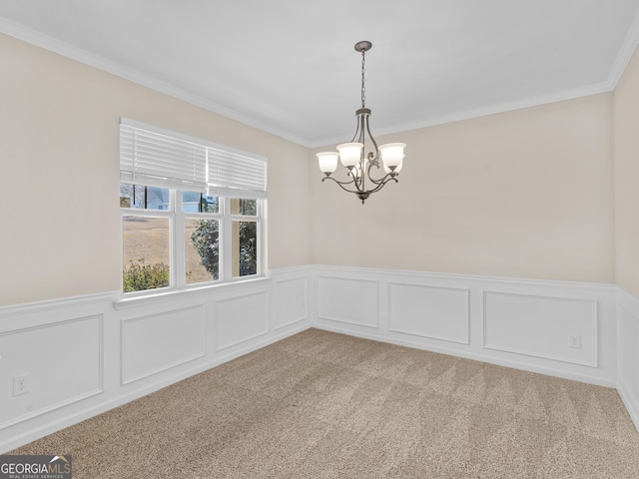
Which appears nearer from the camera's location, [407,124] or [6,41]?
[6,41]

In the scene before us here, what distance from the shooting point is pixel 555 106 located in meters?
3.18

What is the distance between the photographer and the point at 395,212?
4.16m

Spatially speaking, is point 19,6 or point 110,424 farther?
point 110,424

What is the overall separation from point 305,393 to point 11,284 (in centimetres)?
231

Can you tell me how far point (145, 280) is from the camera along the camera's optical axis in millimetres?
3002

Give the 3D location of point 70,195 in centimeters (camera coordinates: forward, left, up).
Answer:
(240, 186, 33)

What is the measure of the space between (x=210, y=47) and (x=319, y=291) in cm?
340

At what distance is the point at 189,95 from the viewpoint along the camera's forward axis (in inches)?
124

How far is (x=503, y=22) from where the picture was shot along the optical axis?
82.9 inches

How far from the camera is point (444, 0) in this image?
189cm

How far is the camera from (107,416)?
2482mm

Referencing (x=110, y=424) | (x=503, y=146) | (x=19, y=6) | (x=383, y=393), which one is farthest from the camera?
(x=503, y=146)

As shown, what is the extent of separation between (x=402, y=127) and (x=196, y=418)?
149 inches

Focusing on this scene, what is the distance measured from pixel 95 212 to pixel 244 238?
165 centimetres

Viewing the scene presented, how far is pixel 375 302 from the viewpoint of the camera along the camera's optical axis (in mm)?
4312

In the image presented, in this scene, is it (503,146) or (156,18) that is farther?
(503,146)

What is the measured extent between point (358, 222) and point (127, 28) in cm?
319

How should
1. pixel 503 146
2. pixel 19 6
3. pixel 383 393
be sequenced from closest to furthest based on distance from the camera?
pixel 19 6 → pixel 383 393 → pixel 503 146

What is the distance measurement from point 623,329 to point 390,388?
203cm

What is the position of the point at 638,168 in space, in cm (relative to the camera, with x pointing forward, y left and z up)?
(233, -231, 52)

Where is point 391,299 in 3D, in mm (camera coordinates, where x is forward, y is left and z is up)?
(4180, -942, -786)

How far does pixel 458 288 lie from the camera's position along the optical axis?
3699 millimetres
